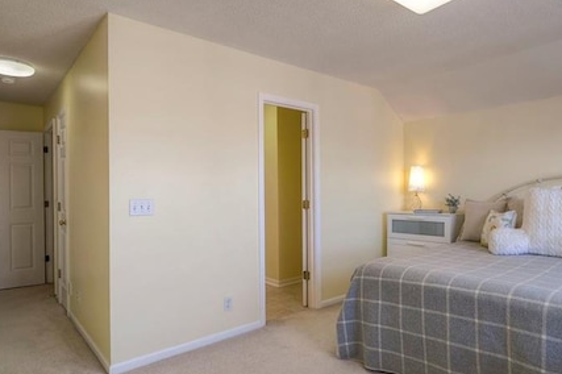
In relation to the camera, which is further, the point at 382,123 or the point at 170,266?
the point at 382,123

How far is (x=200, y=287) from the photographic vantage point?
9.46 feet

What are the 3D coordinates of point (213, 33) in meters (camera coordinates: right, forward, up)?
(-0.47, 2.79, 1.10)

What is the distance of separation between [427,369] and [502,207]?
6.25ft

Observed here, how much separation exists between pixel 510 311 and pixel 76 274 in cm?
328

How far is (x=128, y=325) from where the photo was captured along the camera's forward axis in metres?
2.57

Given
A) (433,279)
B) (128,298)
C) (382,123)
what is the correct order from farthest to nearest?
(382,123) → (128,298) → (433,279)

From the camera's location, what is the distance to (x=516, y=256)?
2.59 m

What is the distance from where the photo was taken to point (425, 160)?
4290 mm

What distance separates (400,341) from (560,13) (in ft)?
7.55

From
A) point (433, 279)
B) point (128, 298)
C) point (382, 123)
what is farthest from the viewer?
point (382, 123)

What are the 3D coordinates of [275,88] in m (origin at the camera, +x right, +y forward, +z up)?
(-0.03, 3.35, 0.86)

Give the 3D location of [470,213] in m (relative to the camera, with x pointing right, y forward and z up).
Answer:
(1.82, 3.45, -0.26)

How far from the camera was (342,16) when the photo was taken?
2.45 meters

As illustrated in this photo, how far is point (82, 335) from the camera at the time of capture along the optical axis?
127 inches

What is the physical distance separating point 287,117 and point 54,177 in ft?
8.71

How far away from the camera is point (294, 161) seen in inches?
186

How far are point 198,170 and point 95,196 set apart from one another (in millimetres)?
715

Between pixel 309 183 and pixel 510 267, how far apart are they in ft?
6.30

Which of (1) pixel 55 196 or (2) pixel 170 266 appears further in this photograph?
(1) pixel 55 196

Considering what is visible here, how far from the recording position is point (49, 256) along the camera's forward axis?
17.1 ft

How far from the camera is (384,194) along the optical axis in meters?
4.26

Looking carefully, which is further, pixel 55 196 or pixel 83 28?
pixel 55 196
